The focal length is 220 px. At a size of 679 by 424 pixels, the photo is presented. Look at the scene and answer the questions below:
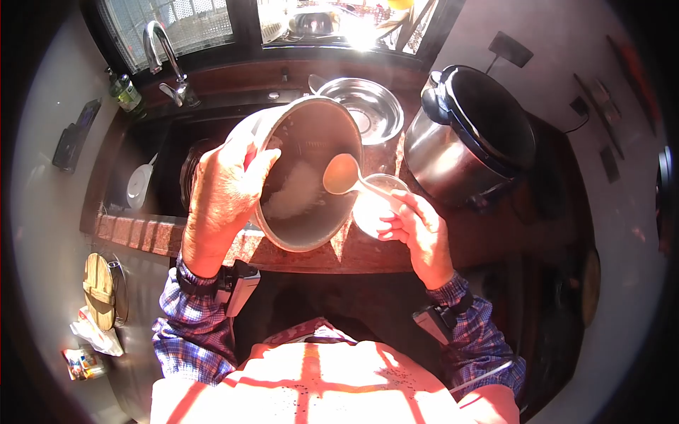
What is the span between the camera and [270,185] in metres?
0.430

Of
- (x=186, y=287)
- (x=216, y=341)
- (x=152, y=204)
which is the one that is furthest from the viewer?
(x=152, y=204)

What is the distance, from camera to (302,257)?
44.6 cm

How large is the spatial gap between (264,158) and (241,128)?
0.118 m

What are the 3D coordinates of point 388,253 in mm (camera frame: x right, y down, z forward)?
(104, 116, 477)

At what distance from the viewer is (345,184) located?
399 mm

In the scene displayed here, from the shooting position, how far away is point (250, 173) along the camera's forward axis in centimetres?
20.2

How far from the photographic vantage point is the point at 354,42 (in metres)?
0.554

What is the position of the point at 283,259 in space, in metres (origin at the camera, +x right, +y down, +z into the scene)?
(-0.125, 0.119, 0.438)

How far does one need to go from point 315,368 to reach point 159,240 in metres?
0.498

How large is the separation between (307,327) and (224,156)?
1.364 feet

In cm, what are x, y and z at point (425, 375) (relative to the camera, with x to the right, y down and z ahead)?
(11.9, 24.9, 22.2)

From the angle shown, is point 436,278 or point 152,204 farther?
point 152,204

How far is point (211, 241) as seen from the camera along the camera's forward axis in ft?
0.555

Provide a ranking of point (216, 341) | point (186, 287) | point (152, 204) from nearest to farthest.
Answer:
point (186, 287) < point (216, 341) < point (152, 204)

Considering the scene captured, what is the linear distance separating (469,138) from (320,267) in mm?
374

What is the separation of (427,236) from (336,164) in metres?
0.207

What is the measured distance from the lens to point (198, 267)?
170 millimetres

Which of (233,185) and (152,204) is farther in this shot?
(152,204)

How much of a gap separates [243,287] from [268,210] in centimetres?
23.9

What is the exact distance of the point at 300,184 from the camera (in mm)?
460

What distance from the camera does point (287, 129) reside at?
0.425 m
